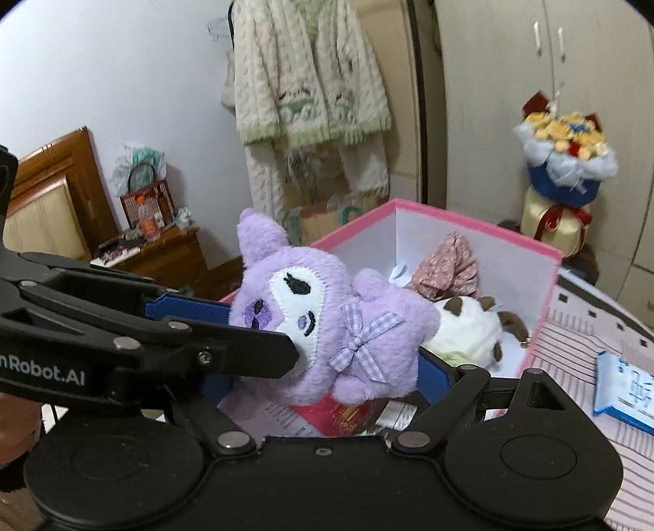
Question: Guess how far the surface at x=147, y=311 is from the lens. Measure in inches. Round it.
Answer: The depth is 5 in.

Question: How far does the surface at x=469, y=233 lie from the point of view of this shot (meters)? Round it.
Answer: 0.29 m or so.

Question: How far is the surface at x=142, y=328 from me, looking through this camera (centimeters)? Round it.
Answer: Approximately 7 cm.

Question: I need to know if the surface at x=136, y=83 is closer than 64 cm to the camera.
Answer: no

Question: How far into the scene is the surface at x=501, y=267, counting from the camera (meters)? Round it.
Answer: Maybe 0.28 m.

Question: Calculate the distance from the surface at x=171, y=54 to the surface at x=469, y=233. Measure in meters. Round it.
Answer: 1.45 m or so.

